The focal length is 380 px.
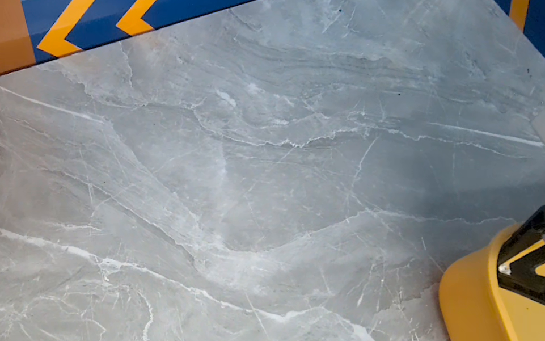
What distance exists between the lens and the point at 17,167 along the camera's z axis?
0.287 meters

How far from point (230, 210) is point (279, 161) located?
0.070m

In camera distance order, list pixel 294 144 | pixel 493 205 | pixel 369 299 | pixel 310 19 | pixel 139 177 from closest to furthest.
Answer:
1. pixel 139 177
2. pixel 369 299
3. pixel 294 144
4. pixel 493 205
5. pixel 310 19

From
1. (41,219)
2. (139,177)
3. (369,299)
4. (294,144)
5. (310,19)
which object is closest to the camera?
(41,219)

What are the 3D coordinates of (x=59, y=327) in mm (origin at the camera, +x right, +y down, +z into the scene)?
(-157, 109, 245)

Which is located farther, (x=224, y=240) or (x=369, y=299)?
(x=369, y=299)

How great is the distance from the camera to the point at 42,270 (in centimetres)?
25.9

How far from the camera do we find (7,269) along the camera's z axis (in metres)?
0.248

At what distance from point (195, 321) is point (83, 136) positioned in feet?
0.601

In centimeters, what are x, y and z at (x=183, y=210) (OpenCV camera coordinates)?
(-7.7, 3.2, 32.6)

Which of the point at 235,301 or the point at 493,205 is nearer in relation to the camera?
the point at 235,301

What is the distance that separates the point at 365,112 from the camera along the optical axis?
17.62 inches

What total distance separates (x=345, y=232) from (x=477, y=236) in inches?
5.11

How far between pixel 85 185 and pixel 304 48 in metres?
0.276

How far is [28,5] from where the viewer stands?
310mm

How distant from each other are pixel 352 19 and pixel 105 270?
0.385m

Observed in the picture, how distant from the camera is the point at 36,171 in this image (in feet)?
0.957

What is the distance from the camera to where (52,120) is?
0.318 m

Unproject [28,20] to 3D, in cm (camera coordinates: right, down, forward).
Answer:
(-21.8, -13.0, 31.9)

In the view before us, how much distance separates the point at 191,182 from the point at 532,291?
257 millimetres

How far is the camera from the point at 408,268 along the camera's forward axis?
380 millimetres

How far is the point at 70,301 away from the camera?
257 millimetres

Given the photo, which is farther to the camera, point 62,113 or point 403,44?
point 403,44
